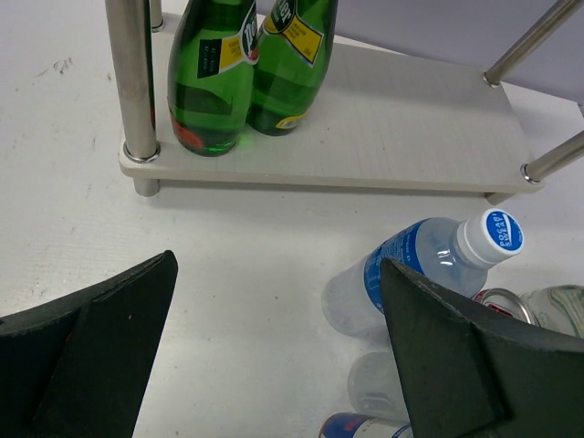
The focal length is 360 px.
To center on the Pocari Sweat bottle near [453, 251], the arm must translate right.
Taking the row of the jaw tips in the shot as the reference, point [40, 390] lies below it.
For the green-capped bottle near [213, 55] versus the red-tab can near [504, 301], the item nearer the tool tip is the green-capped bottle.
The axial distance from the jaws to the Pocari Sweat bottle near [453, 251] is 5 cm.
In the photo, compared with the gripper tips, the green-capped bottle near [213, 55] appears higher.
